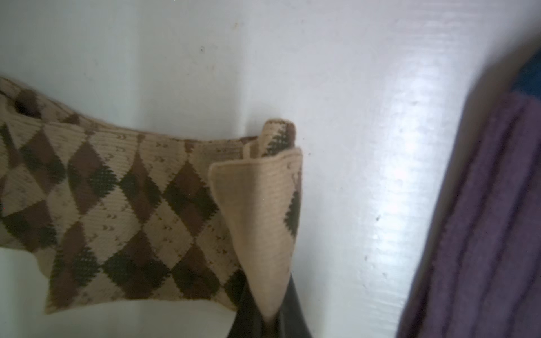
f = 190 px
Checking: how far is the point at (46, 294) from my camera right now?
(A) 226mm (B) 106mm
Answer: B
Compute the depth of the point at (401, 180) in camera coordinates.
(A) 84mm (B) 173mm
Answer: A
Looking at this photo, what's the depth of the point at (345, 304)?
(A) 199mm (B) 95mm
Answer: B
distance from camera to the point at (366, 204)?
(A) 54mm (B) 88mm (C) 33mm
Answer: B
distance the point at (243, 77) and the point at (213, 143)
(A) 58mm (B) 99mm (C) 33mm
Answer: C
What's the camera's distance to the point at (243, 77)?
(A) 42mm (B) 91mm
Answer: B
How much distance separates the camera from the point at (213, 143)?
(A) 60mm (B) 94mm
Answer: B
